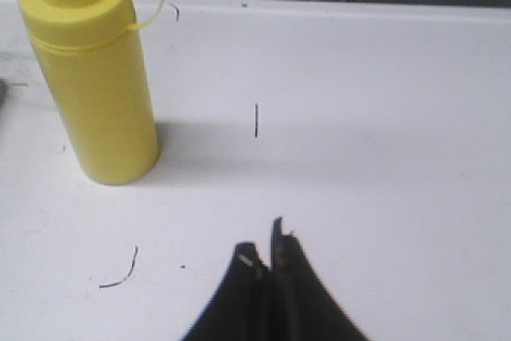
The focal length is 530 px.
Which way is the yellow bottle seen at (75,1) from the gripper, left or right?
left
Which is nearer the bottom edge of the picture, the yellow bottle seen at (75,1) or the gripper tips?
The gripper tips.
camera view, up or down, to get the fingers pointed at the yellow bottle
up
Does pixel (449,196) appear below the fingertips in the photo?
No.
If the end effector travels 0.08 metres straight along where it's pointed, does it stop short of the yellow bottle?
Yes.
